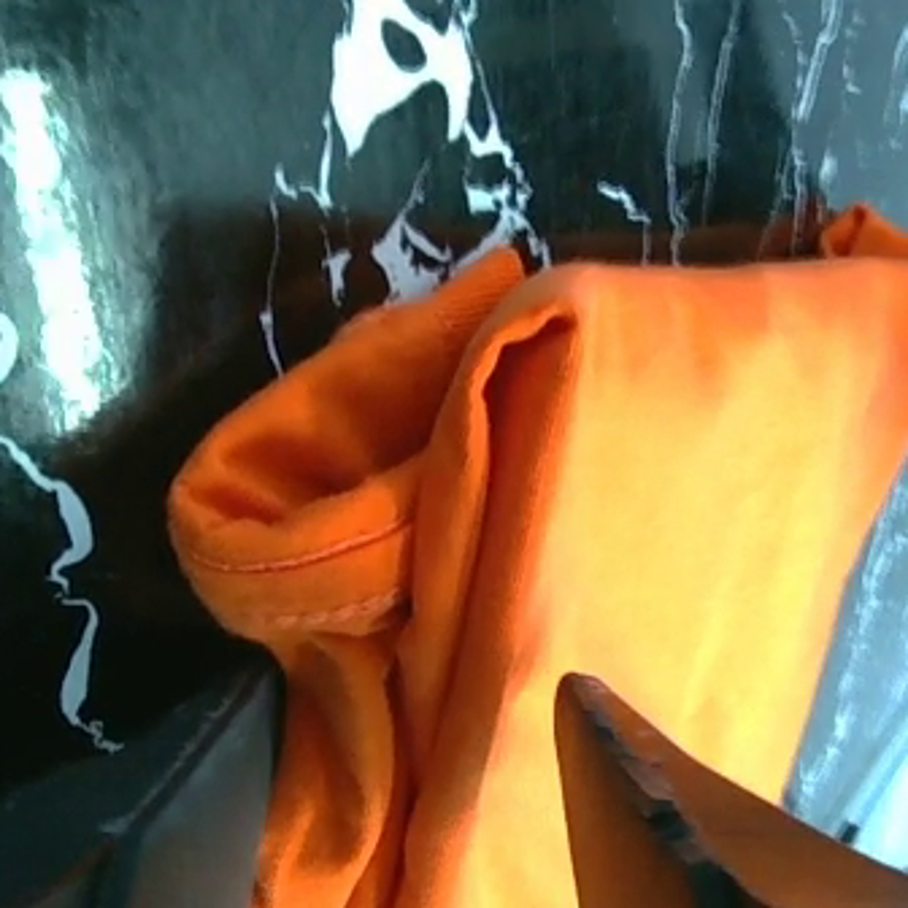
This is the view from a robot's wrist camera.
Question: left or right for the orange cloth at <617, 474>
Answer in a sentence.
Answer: From the hand's current position, the orange cloth at <617, 474> is to the right.

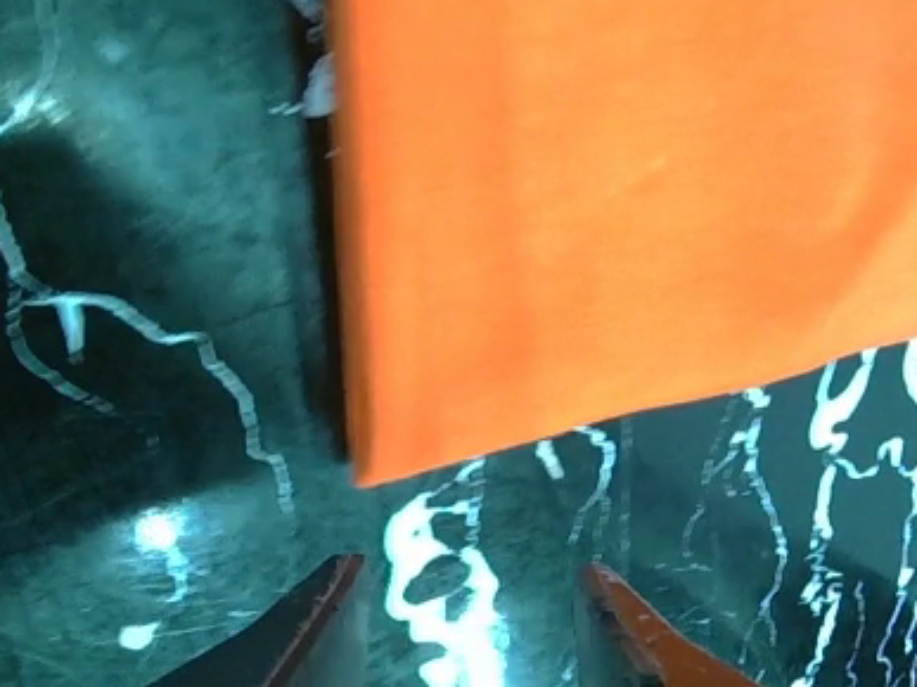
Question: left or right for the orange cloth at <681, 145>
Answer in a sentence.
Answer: From the hand's current position, the orange cloth at <681, 145> is to the right.

